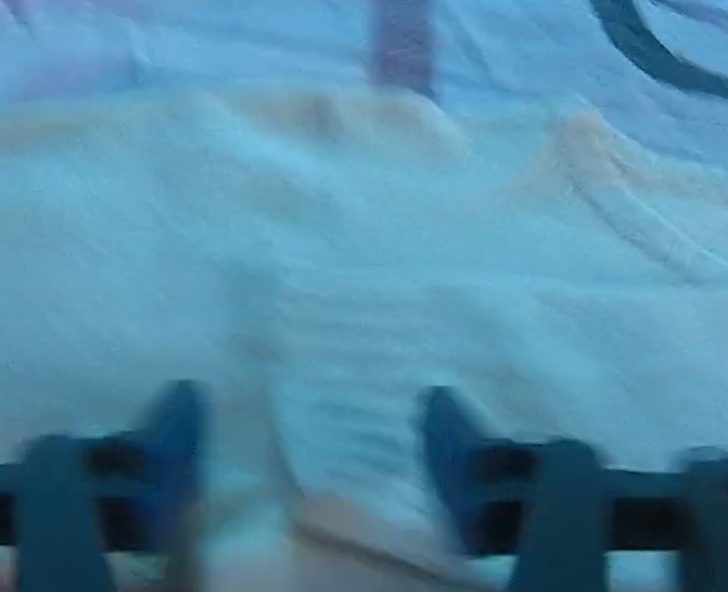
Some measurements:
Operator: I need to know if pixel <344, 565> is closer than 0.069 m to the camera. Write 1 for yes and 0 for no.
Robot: 0
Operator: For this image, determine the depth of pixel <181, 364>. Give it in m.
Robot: It's about 0.18 m away.
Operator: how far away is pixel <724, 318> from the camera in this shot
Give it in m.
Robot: Its depth is about 0.23 m.
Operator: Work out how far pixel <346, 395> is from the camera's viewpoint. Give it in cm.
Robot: 18 cm, roughly.
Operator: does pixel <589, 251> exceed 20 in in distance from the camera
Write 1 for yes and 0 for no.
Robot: 0
